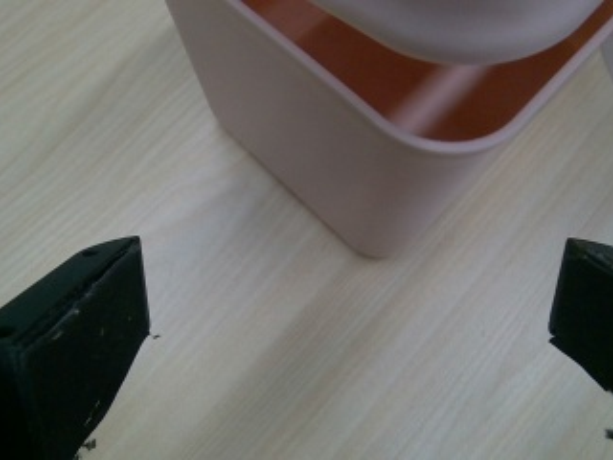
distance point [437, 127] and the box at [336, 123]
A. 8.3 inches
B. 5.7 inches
B
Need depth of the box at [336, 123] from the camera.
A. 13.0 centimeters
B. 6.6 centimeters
A
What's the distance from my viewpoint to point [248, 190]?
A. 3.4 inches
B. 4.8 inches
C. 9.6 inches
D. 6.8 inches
C
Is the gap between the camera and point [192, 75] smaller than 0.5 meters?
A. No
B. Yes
B
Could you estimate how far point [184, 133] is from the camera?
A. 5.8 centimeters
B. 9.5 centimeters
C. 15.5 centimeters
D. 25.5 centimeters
D
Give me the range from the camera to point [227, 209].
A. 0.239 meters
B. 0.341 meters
A
